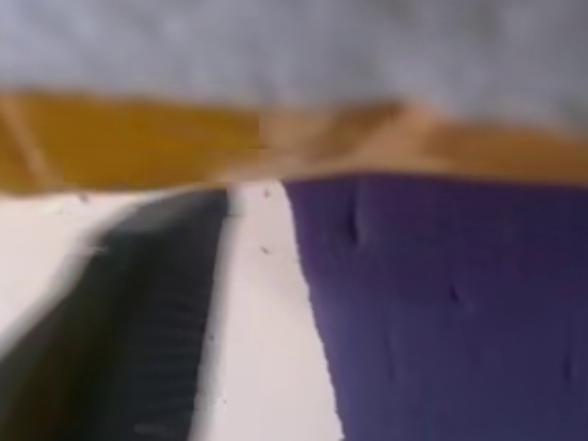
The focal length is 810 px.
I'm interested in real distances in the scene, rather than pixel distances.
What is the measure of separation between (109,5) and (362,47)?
0.65 inches

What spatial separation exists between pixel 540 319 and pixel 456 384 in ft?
0.04

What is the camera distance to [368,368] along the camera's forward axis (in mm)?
93

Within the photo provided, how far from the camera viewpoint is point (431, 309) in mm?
88

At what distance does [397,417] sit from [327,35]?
0.06 m

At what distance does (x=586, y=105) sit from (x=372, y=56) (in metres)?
0.02

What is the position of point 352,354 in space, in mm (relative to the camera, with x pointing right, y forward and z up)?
(7, 92, -15)

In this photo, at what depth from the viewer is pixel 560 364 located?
0.297 ft

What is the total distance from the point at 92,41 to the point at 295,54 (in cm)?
1.4

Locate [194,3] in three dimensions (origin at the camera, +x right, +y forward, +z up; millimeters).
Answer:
(-6, 52, 14)

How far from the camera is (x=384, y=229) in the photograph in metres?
0.08

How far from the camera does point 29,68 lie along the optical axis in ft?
0.19

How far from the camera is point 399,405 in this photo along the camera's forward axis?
0.10 metres

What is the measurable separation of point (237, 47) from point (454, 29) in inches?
0.58

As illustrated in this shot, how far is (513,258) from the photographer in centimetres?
8.3

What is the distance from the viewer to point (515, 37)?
0.168ft

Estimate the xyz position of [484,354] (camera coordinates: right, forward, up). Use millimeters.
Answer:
(21, 90, -15)

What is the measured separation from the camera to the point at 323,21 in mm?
52
